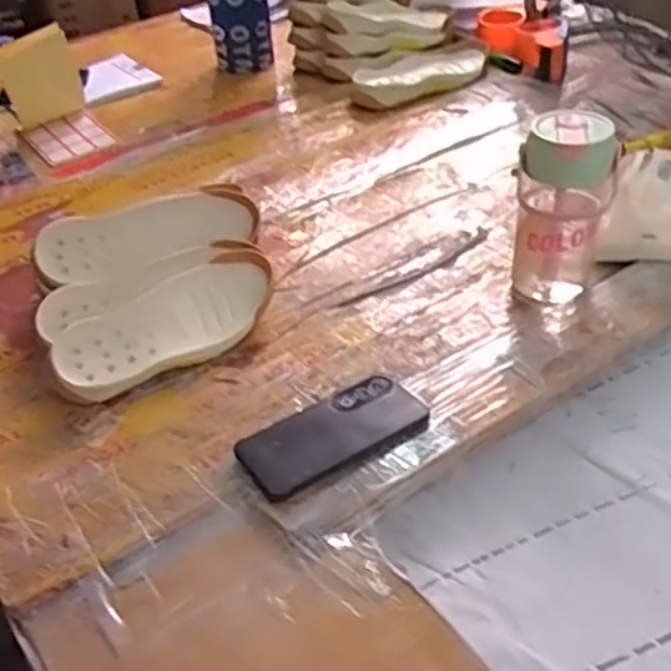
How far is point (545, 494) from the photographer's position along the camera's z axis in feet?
2.336

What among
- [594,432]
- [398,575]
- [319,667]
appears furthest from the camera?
[594,432]

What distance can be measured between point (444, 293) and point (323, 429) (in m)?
0.263

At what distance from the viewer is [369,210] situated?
3.422 feet

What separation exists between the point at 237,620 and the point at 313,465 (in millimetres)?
147

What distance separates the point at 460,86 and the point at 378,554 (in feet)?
3.090

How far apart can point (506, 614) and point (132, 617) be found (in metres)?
0.292

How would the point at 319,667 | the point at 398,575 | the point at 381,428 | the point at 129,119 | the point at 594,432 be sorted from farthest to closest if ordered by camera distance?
1. the point at 129,119
2. the point at 594,432
3. the point at 381,428
4. the point at 398,575
5. the point at 319,667

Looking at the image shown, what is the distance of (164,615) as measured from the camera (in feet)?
1.918

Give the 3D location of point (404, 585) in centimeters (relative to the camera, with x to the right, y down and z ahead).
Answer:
(5.2, 19.1, 59.4)

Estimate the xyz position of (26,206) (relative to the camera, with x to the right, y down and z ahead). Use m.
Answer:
(-0.453, -0.189, 1.130)

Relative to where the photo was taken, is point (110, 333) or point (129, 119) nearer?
point (110, 333)

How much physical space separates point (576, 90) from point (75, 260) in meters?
0.882

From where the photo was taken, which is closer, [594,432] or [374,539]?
[374,539]

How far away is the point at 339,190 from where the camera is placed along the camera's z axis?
3.565ft

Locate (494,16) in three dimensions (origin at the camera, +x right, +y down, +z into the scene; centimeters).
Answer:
(28.1, -56.8, 145.1)

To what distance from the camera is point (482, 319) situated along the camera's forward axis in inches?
33.16

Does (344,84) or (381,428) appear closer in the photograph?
(381,428)

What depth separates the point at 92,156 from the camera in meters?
1.239

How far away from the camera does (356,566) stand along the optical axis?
609mm

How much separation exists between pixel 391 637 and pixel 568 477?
10.09 inches

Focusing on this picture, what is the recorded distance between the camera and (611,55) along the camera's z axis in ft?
4.376

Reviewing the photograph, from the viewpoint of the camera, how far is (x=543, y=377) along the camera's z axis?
76.0 cm
